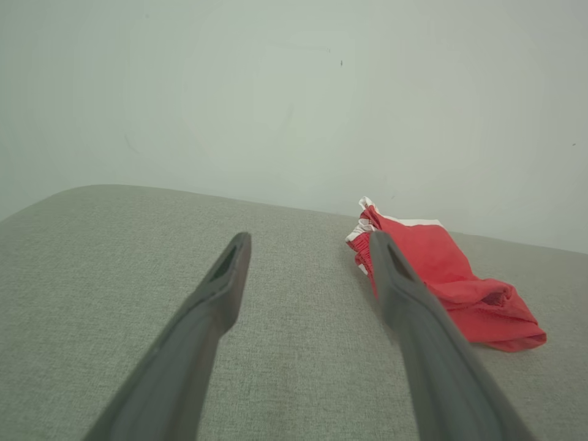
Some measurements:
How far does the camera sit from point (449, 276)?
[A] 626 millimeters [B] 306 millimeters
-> B
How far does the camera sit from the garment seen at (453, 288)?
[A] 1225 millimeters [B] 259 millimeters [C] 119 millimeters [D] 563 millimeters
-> B
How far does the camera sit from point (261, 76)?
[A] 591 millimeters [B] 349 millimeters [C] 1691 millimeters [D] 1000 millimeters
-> A
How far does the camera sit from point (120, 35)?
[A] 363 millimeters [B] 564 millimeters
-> B
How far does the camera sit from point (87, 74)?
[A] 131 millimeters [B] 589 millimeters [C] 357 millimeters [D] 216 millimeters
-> B
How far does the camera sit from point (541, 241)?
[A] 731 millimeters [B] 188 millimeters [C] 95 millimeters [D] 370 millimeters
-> A
